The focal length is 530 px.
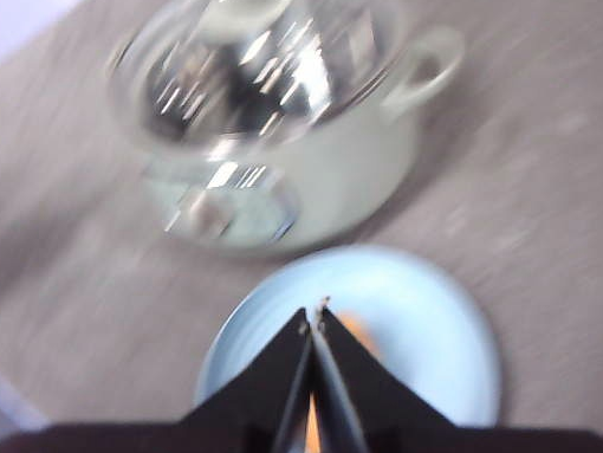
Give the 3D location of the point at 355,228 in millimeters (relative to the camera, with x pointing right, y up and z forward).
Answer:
(47, -2, 464)

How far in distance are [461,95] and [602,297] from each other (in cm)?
25.0

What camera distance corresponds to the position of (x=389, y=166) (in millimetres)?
421

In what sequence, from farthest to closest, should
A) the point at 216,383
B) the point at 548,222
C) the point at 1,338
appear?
the point at 1,338 > the point at 548,222 > the point at 216,383

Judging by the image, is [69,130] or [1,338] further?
[69,130]

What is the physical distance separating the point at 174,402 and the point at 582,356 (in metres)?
0.29

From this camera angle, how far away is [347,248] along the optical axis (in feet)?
1.49

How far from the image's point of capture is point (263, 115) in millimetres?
539

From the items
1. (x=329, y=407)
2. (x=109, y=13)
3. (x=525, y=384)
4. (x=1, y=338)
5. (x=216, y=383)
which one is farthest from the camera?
(x=109, y=13)

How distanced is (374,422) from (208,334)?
0.37 meters

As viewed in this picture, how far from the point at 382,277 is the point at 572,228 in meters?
0.15

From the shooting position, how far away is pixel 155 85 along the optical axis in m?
0.47

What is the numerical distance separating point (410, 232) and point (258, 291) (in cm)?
13.8

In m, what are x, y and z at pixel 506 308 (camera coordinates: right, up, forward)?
(0.150, -0.060, 0.388)

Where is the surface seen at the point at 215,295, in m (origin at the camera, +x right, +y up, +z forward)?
(-0.073, -0.058, 0.456)

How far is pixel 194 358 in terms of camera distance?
42.2cm

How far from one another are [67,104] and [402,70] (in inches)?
19.00

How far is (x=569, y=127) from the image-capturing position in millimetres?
477

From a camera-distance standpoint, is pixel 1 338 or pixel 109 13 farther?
pixel 109 13

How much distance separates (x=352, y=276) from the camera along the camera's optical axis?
42.2 centimetres

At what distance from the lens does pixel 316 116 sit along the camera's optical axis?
0.36 meters

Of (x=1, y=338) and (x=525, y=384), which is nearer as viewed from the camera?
(x=525, y=384)

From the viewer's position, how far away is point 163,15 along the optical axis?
482 millimetres
